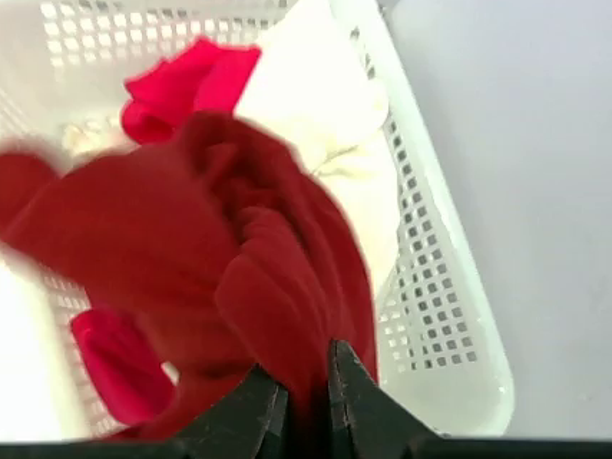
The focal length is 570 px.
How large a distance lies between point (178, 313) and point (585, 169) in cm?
30.4

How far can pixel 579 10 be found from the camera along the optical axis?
0.360 m

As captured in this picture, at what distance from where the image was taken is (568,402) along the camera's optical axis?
376mm

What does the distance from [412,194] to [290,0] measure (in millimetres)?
158

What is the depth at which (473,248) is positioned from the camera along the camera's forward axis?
18.05 inches

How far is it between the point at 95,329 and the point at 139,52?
0.652 ft

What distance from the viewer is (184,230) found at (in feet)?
0.504

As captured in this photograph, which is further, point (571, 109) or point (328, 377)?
point (571, 109)

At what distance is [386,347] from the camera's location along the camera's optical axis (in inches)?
16.68

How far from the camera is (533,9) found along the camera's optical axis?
394 millimetres

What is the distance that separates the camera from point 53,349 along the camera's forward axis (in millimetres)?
273

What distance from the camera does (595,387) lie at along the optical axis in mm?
355

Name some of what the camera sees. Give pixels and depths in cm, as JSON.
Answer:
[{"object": "pale cloth", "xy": [314, 85], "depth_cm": 37.3}, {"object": "dark red t-shirt", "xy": [185, 228], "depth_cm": 15.3}, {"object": "brighter red cloth", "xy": [192, 85], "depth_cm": 38.5}, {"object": "white basket", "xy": [443, 314], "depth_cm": 40.1}]

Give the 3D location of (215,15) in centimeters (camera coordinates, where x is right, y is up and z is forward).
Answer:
(-6.0, 14.3, 38.7)

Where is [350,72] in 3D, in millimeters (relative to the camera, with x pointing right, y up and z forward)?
(29, 102, 377)

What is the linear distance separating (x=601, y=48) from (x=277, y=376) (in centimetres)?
33.0
